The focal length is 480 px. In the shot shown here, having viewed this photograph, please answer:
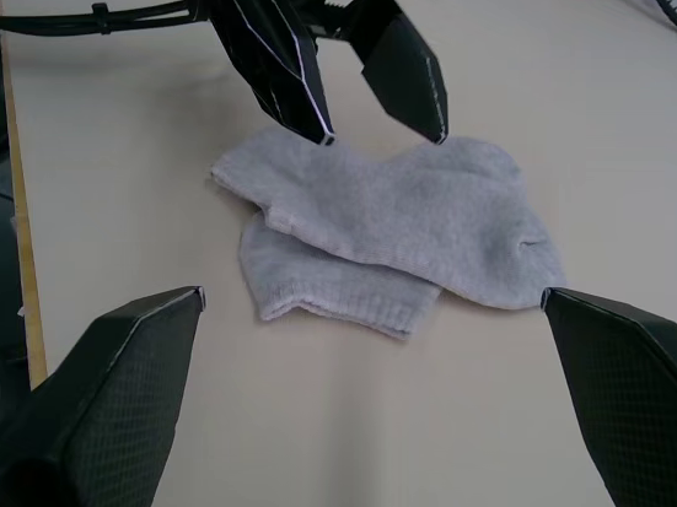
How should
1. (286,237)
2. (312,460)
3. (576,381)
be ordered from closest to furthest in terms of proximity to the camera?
(576,381)
(312,460)
(286,237)

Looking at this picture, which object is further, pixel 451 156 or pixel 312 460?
pixel 451 156

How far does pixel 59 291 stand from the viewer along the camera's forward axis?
0.188 meters

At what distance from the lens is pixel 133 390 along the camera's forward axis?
6.9 centimetres

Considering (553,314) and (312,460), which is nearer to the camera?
(553,314)

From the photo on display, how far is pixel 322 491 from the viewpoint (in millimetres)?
156

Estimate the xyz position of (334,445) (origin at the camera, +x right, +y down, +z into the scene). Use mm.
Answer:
(-1, 66, 167)

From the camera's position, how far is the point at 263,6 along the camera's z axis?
15.7 centimetres

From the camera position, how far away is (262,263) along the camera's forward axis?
212mm

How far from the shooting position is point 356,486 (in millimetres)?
159

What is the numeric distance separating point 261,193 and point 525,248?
13.5 centimetres

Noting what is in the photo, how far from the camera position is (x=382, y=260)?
21.9 centimetres

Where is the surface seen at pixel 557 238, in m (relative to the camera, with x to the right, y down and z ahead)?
(0.117, -0.008, 0.254)

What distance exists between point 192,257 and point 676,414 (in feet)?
0.604

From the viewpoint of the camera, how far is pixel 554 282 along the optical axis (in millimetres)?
231

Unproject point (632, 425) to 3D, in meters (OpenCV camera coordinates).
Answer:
(0.044, 0.026, 0.070)

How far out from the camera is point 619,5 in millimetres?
597

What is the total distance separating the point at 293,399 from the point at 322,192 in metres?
0.110

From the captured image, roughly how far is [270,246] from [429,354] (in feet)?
0.276

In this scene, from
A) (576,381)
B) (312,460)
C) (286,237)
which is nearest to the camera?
(576,381)

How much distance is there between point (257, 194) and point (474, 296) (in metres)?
0.110
